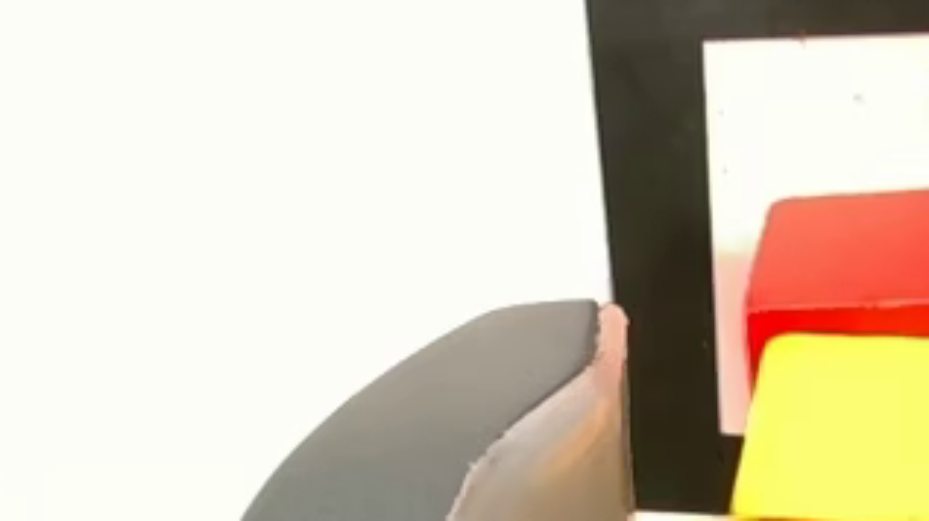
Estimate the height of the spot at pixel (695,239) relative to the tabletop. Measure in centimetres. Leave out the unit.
0.0
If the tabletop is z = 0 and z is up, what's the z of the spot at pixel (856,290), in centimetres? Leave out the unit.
3.6
